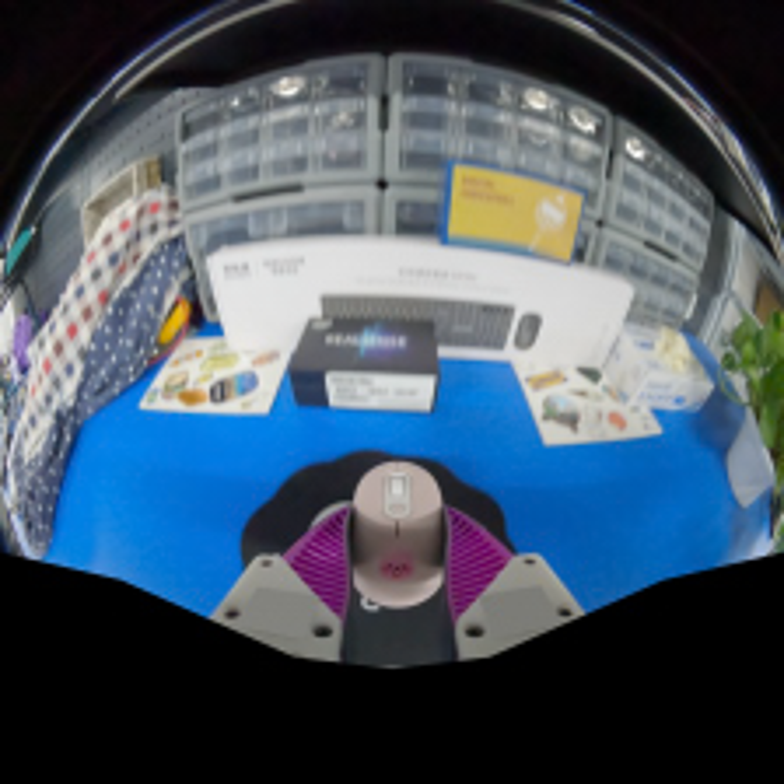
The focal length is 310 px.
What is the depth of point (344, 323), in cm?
33.6
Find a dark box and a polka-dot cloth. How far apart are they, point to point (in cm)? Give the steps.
Dark box: at (337, 362), depth ≈ 29.3 cm
Polka-dot cloth: at (145, 306), depth ≈ 30.6 cm
Gap in the image plane ≈ 30.6 cm
Depth gap = 30.6 − 29.3 = 1.3 cm
Total distance = √(gap in the image plane² + depth gap²) = √(30.6² + 1.3²) = 30.6 cm
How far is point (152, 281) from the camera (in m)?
0.314
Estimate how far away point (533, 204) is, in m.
0.241
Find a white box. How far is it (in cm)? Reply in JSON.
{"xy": [631, 365], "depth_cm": 31.4}
